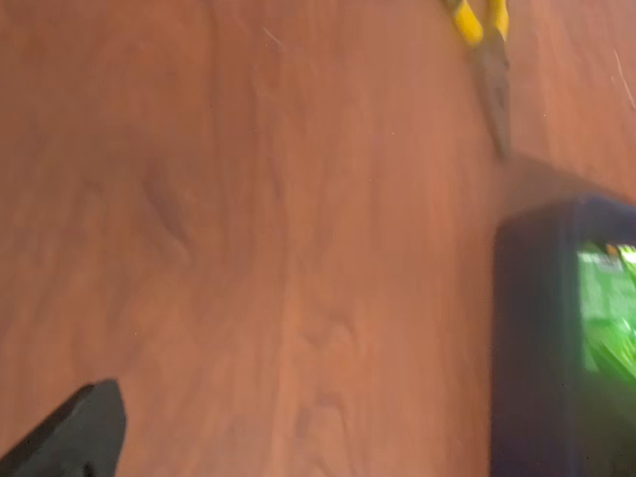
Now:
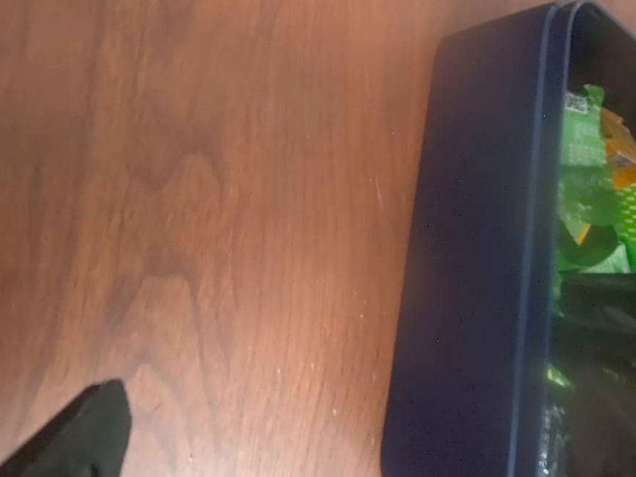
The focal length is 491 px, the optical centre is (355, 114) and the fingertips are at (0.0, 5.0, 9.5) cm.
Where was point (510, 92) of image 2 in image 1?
[545, 263]
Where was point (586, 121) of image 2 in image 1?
[622, 278]
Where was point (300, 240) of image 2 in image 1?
[409, 381]
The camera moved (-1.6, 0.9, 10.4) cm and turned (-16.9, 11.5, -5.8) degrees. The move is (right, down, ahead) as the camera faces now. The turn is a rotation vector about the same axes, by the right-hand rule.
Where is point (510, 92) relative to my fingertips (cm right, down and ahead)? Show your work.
In image 1: (545, 263)
Lens distortion: small
Without the rotation = (545, 263) rotated by (16.9, -11.5, 5.8) degrees = (425, 122)
Shift in x = 425 − 510 = -85 px
Pixels from centre = 425 − 355 = 70 px
Depth = (focal length × move right − pixels from centre × move ahead) / shift = (491 × (-1.6) − 70 × 10.4) / (-85) = (-785.6 − 728) / (-85) = -1513.6 / (-85) = 17.8 cm
Right of the camera = (x − centre x) × depth / focal length = (510 − 355) × 17.8 / 491 = 5.6 cm
Down from the camera = (y − centre y) × depth / focal length = (92 − 114) × 17.8 / 491 = -0.8 cm
From the fingertips = (right, down, depth) − fingertips = (5.6, -0.8, 17.8) − (0.0, 5.0, 9.5) = (5.6, -5.8, 8.3) cm
Between the fingers? no
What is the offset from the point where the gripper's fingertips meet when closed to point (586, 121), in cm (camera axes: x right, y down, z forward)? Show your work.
In image 1: (622, 278)
Lens distortion: small
Without the rotation = (622, 278) rotated by (16.9, -11.5, 5.8) degrees = (486, 139)
Shift in x = 486 − 586 = -100 px
Pixels from centre = 486 − 355 = 131 px
Depth = (focal length × move right − pixels from centre × move ahead) / shift = (491 × (-1.6) − 131 × 10.4) / (-100) = (-785.6 − 1362.4) / (-100) = -2148 / (-100) = 21.5 cm
Right of the camera = (x − centre x) × depth / focal length = (586 − 355) × 21.5 / 491 = 10.1 cm
Down from the camera = (y − centre y) × depth / focal length = (121 − 114) × 21.5 / 491 = 0.3 cm
From the fingertips = (right, down, depth) − fingertips = (10.1, 0.3, 21.5) − (0.0, 5.0, 9.5) = (10.1, -4.7, 12.0) cm
Between the fingers? no
